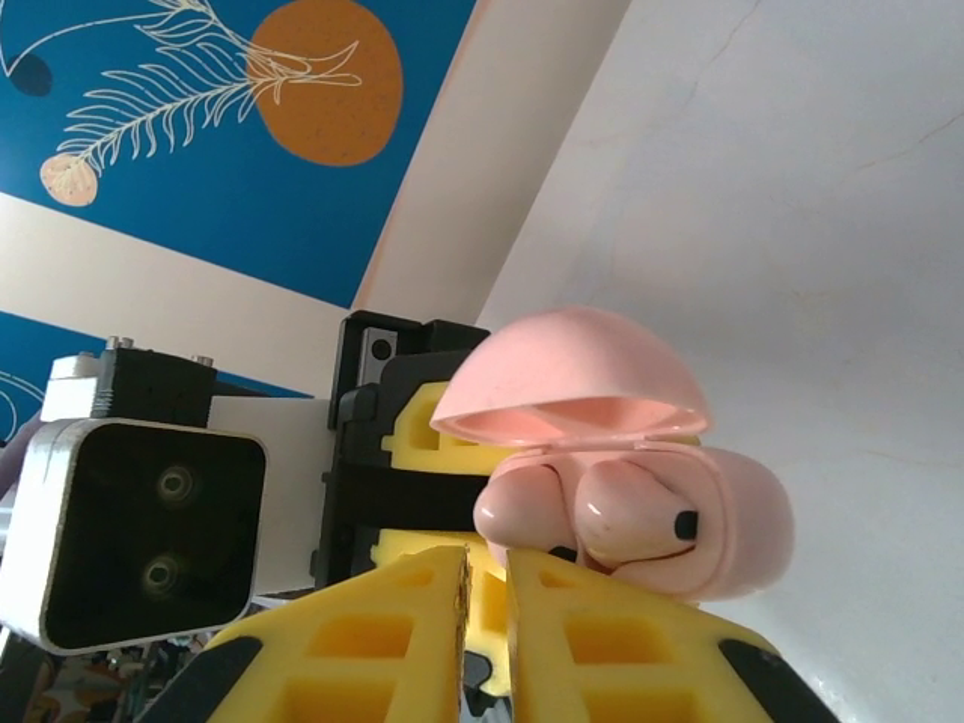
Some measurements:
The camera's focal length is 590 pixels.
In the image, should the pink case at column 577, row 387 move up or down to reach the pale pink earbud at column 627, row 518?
Down
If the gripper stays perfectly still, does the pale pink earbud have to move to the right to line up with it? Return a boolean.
False
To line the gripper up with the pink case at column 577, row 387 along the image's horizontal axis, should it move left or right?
Right
